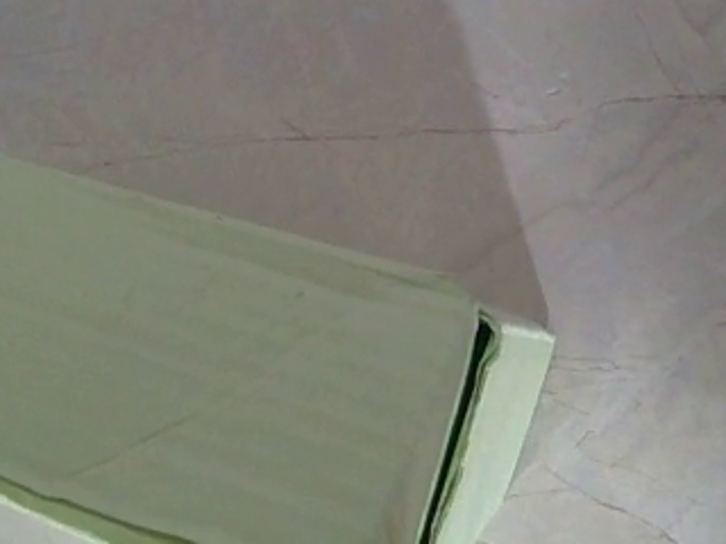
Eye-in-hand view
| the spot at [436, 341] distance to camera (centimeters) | 9.9 |
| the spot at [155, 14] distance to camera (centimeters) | 23.1 |
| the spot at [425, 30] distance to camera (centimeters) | 21.2 |
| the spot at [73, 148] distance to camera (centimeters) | 23.3 |
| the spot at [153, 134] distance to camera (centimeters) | 22.8 |
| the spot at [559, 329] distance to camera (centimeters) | 19.6 |
